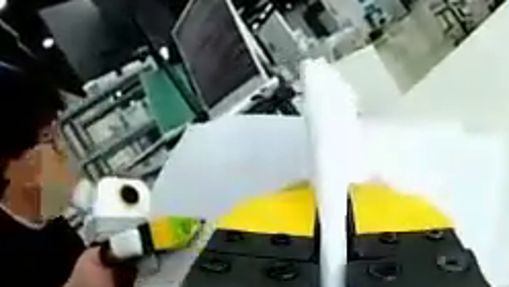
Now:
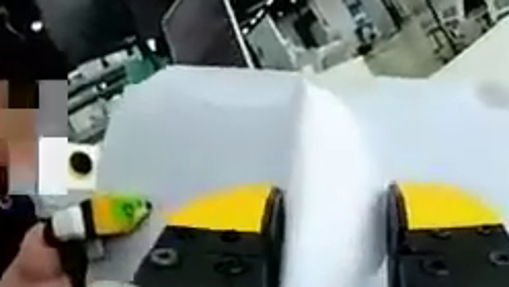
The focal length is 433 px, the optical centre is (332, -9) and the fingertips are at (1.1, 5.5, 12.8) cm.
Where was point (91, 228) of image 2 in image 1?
[149, 246]
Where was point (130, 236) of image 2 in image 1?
[185, 249]
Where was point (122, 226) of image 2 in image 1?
[179, 241]
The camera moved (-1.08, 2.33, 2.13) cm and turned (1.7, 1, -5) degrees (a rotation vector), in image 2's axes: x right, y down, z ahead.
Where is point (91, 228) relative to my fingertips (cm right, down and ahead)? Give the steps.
In image 1: (149, 246)
Lens distortion: too large to triangulate
Depth ~ 22.5 cm
Right of the camera ~ -16.1 cm
Down from the camera ~ 16.0 cm
Offset = (right, down, depth) - fingertips = (-16.1, 16.0, 22.5) - (1.1, 5.5, 12.8) = (-17.2, 10.5, 9.7) cm
Between the fingers? no
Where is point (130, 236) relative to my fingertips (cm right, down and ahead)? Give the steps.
In image 1: (185, 249)
Lens distortion: too large to triangulate
Depth ~ 22.6 cm
Right of the camera ~ -13.1 cm
Down from the camera ~ 16.0 cm
Offset = (right, down, depth) - fingertips = (-13.1, 16.0, 22.6) - (1.1, 5.5, 12.8) = (-14.2, 10.5, 9.8) cm
Between the fingers? no
